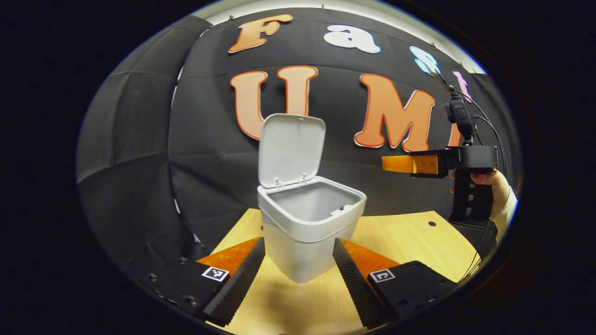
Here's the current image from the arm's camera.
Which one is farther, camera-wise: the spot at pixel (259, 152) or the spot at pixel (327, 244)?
the spot at pixel (259, 152)
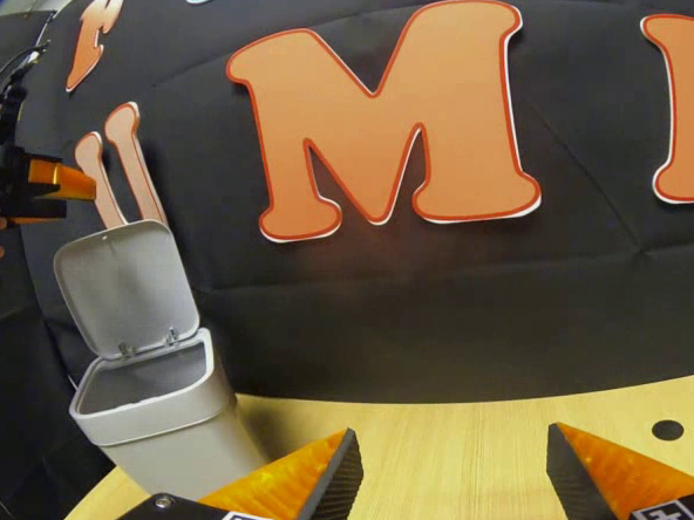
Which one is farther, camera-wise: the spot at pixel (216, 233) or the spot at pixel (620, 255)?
the spot at pixel (216, 233)
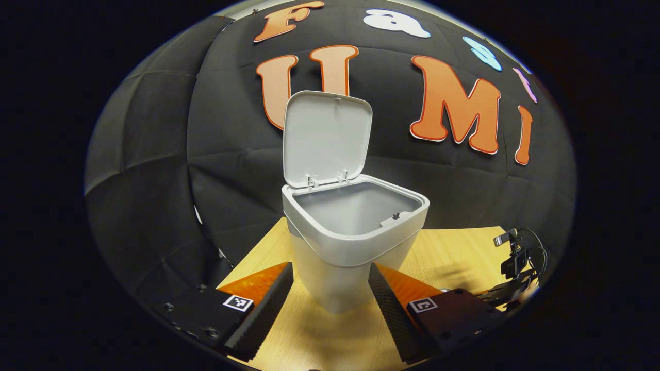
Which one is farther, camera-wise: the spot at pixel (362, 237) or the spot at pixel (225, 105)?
the spot at pixel (225, 105)
